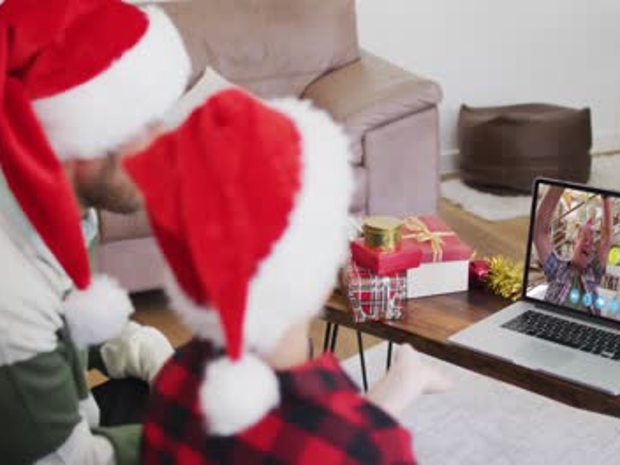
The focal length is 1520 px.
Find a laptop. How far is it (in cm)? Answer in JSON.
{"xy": [597, 287], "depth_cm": 266.9}
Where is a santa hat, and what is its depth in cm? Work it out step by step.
Location: (245, 233)
Opposite edges: (238, 430), (252, 99)
Apparent size = √((252 − 238)² + (430 − 99)²) = 331 px
True size ≈ 40.1 cm
Distance from the camera = focal length × true size / apparent size = 1520 × 40.1 / 331 = 184.1 cm
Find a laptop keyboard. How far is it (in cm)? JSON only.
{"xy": [578, 335], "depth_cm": 263.4}
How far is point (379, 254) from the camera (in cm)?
273.6
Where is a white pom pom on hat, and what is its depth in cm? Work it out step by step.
Location: (236, 393)
Opposite edges: (206, 423), (266, 365)
Apparent size = √((266 − 206)² + (423 − 365)²) = 83 px
True size ≈ 10.1 cm
Distance from the camera = focal length × true size / apparent size = 1520 × 10.1 / 83 = 185.0 cm
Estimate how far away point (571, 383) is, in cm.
248.9
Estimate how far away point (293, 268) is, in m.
1.857
